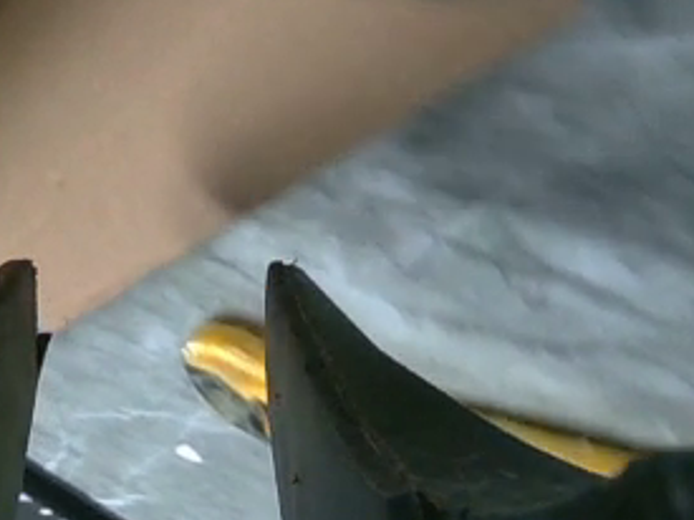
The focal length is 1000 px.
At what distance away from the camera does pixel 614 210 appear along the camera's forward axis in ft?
0.490

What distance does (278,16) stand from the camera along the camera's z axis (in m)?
0.135

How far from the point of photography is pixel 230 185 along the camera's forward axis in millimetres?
161

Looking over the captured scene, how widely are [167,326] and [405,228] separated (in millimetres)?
82

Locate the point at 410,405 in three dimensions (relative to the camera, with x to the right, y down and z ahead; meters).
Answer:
(0.005, 0.013, 0.095)

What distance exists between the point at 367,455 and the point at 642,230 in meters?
0.082

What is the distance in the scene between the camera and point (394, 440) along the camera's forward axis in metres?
0.086

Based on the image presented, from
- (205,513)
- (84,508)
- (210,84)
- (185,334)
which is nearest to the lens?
(210,84)

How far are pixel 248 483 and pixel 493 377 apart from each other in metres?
0.104

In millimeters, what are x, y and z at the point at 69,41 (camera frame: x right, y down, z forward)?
(-47, -37, 163)

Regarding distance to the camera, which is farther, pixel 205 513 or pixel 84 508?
pixel 84 508

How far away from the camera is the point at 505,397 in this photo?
0.631ft

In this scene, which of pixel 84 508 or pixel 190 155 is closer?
pixel 190 155

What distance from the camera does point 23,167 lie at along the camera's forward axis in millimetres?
193

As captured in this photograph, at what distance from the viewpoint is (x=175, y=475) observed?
0.953ft

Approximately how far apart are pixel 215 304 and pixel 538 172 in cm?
8.8

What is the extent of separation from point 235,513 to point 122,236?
0.127 m

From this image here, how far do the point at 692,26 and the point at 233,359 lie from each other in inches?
4.70

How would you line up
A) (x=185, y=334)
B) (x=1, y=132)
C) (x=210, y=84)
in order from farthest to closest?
1. (x=185, y=334)
2. (x=1, y=132)
3. (x=210, y=84)

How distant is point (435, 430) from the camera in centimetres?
8.9

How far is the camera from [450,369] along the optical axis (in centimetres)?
19.4

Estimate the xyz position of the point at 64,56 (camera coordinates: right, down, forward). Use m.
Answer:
(-0.049, -0.035, 0.167)

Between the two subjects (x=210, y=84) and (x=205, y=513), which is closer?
(x=210, y=84)
